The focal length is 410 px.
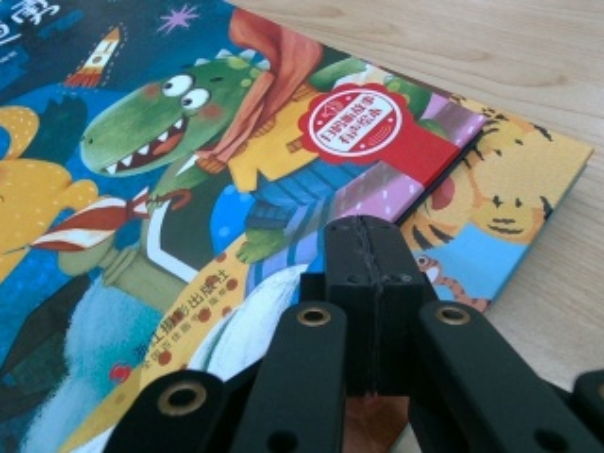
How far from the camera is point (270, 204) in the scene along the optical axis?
0.113 m

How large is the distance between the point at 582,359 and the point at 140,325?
11.6cm

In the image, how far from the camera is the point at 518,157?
0.124 meters

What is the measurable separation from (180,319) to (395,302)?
0.167ft

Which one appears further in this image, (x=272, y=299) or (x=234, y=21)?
(x=234, y=21)

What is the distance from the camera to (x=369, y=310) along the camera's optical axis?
0.074 meters

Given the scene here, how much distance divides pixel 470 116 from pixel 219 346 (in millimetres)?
106

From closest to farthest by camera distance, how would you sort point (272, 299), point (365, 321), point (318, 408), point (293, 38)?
1. point (318, 408)
2. point (365, 321)
3. point (272, 299)
4. point (293, 38)

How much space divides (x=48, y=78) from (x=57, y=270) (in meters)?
0.123

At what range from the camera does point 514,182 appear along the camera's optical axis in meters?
0.120

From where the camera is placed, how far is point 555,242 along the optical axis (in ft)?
0.420

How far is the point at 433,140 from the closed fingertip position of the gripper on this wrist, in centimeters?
4.7

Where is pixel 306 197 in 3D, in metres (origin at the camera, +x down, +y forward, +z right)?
(-0.008, 0.112, 0.001)

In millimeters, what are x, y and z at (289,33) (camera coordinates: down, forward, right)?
(-84, 177, -5)

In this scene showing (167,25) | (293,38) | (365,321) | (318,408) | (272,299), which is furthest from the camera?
(167,25)

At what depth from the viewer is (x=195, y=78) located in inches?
6.75

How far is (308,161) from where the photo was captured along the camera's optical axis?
122mm

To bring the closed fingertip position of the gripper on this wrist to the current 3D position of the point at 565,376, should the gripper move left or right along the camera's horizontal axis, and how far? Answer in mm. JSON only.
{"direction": "right", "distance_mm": 57}

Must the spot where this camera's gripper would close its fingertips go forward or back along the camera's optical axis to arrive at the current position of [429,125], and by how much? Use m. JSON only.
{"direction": "forward", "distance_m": 0.022}

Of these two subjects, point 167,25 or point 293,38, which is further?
point 167,25

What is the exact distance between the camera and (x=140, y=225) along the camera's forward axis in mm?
121

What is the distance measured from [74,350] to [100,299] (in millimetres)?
13

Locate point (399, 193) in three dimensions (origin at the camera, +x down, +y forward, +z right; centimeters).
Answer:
(-1.0, 12.2, 2.9)

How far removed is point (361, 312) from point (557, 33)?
18.1cm

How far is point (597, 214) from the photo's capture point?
0.426 ft

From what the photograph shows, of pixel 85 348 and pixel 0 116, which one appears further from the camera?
pixel 0 116

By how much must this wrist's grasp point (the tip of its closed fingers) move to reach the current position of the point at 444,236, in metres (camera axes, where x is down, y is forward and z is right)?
(-0.003, 0.003, 0.026)
